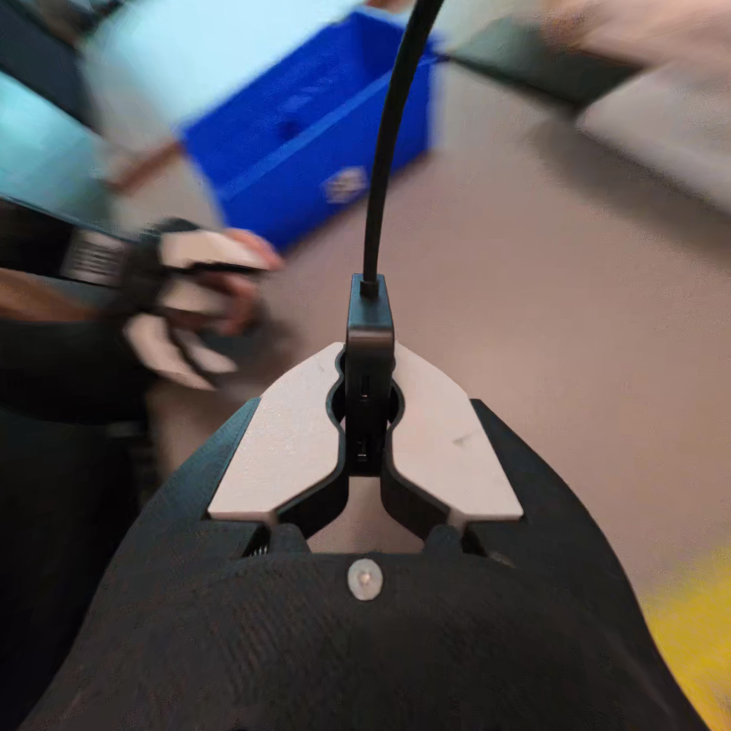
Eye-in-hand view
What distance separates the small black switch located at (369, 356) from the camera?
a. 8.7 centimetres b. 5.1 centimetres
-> a
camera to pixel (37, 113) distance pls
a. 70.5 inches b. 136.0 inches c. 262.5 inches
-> b
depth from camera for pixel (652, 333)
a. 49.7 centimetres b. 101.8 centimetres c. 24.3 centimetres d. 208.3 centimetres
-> c
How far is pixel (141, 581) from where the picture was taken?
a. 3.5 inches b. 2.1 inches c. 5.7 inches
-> b
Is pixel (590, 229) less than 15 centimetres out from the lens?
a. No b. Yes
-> a
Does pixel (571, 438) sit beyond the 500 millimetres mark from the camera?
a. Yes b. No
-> b
